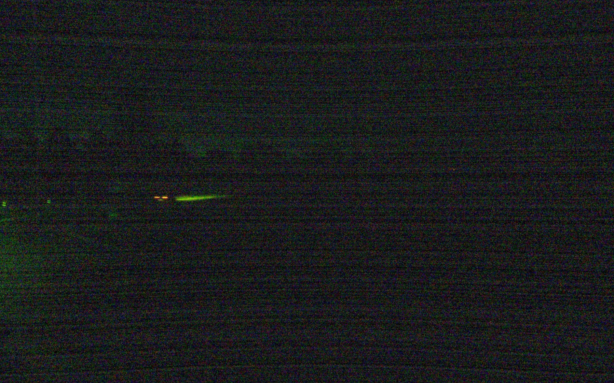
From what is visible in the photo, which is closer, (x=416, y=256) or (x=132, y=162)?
(x=416, y=256)

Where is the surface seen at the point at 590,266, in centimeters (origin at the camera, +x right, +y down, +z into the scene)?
(595, 151, 691)

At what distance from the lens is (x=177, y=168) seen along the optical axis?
7940 cm

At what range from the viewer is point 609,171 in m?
48.1

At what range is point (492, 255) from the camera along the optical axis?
26.5 feet

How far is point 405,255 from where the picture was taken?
781cm

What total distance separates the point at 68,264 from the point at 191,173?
71.8 metres

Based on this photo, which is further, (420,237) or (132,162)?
(132,162)

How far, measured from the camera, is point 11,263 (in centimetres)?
792

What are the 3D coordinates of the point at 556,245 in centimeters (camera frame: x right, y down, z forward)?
(775, 163, 1028)

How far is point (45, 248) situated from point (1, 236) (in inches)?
214

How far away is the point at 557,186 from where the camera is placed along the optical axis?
56.1 meters

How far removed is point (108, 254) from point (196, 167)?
74243mm

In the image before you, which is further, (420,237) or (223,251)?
(420,237)

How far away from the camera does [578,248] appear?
31.4ft

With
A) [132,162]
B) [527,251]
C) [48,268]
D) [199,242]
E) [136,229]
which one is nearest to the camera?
[48,268]

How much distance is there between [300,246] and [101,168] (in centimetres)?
6002

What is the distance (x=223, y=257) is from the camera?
8.12 m

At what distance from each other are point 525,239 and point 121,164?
229 feet

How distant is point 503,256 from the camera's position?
26.1ft

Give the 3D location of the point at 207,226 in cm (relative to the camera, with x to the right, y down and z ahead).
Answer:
(-502, 171, 1708)

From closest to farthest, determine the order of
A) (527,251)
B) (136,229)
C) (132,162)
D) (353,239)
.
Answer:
(527,251) → (353,239) → (136,229) → (132,162)

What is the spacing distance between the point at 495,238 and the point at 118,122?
72.9m
